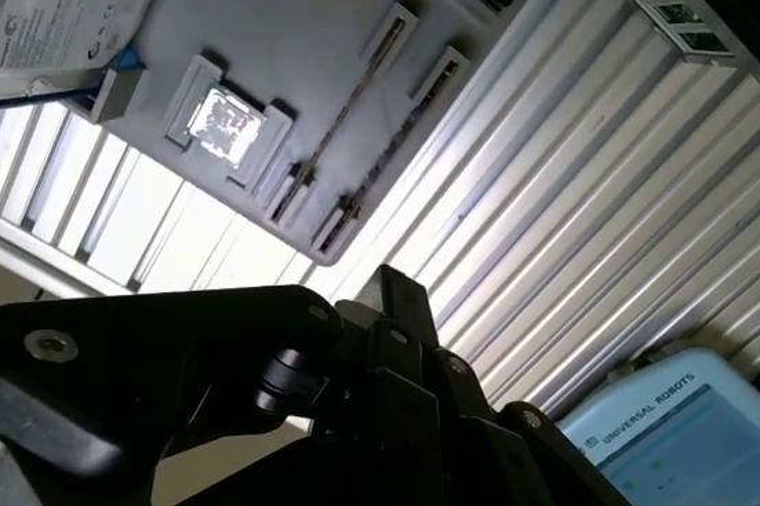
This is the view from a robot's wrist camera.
1. Can I get the width of the processor chip at (225,124)?
About 3.6 cm
2. distance camera the processor chip at (225,124)
About 32.1 cm
